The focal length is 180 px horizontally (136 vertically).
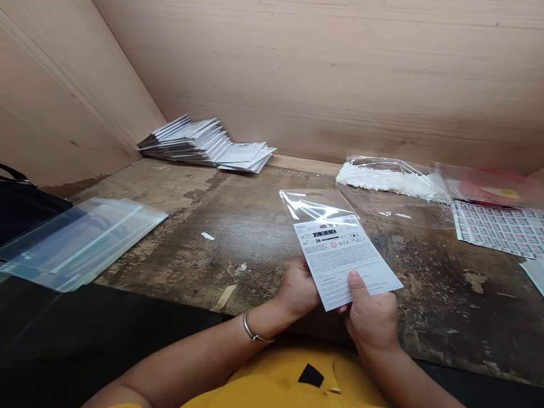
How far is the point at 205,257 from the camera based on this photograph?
0.380m

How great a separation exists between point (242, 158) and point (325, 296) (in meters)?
0.499

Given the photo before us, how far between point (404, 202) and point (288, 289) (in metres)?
0.435

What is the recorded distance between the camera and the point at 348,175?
20.27 inches

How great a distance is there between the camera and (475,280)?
0.958 feet

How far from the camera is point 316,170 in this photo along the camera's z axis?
1.868ft

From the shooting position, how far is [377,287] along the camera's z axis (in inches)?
8.98

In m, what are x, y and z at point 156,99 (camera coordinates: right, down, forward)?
(-0.345, -0.424, 0.618)

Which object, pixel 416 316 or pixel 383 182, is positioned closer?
pixel 416 316

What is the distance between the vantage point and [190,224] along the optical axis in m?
0.447

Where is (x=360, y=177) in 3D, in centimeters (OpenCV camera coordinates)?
(26.4, -10.7, 50.5)

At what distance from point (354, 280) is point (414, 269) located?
19.4cm

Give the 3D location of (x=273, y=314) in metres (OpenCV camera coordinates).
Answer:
(0.003, 0.187, 0.234)

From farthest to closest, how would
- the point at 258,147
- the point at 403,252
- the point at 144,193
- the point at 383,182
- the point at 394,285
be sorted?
the point at 258,147, the point at 144,193, the point at 383,182, the point at 403,252, the point at 394,285

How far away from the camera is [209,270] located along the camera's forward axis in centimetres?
35.9

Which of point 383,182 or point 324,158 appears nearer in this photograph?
point 383,182

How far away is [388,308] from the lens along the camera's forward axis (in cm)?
20.1

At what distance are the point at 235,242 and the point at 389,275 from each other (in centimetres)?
29.5

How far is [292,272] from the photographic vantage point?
10.30 inches

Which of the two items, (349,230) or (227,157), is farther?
(227,157)

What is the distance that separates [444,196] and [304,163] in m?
0.424

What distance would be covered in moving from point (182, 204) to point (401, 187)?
587mm

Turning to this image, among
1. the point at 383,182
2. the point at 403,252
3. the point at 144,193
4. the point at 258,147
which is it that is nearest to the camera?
the point at 403,252
